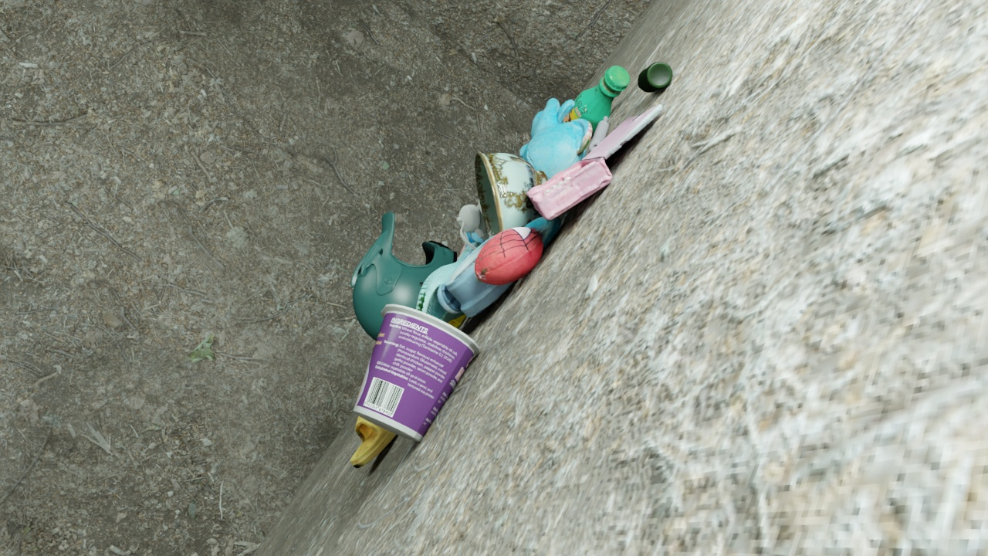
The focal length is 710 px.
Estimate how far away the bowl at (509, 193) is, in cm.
106.3
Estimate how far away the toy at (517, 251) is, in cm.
88.3
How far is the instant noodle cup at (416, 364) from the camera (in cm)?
80.4
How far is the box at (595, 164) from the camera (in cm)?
87.5
